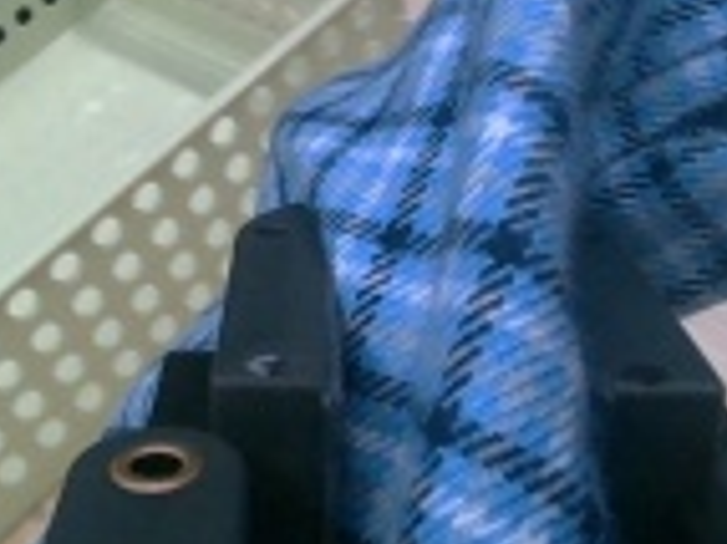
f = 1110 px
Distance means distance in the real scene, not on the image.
**Question:** What is the direct line distance between point (73,38) and point (99,241)? Round it. Tell me briefly.
**Answer:** Roughly 22 cm.

**Question:** distance from camera to point (556,414)? Round it. Tell me briefly.
**Answer:** I'd say 8 cm.

**Question:** Need depth of point (73,38) from the camera. Round it. Tell me briefly.
**Answer:** 49 cm.

**Question:** Let me know the depth of point (99,241). Round it. Tell me briefly.
**Answer:** Around 30 cm.

**Question:** Is point (170,526) at a shallower depth than point (78,348)? Write 1 for yes and 0 for no.
**Answer:** 1

**Question:** I'd like the distance from the camera to point (175,38). Round it. Tell me briefly.
**Answer:** The depth is 47 cm.

**Question:** Point (277,368) — depth? Round it. Tell me briefly.
**Answer:** 8 cm, roughly.

**Question:** Point (175,38) is how far from point (170,526)? Round it. Tell me briefly.
**Answer:** Best guess: 43 cm.

